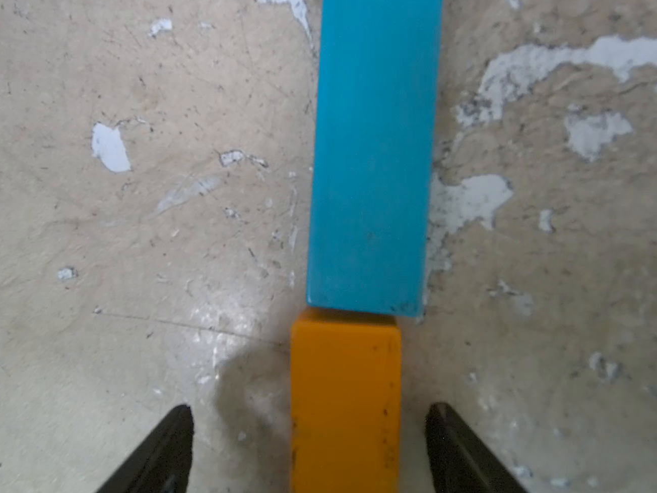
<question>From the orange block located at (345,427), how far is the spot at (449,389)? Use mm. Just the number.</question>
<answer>33</answer>
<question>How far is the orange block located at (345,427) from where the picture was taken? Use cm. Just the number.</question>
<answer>9.0</answer>
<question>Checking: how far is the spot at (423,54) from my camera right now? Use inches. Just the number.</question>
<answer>3.2</answer>
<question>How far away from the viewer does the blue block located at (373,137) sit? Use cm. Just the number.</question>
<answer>8.5</answer>
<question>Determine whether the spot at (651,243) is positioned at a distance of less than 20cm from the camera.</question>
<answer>Yes</answer>
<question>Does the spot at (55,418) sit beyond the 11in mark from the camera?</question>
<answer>No</answer>
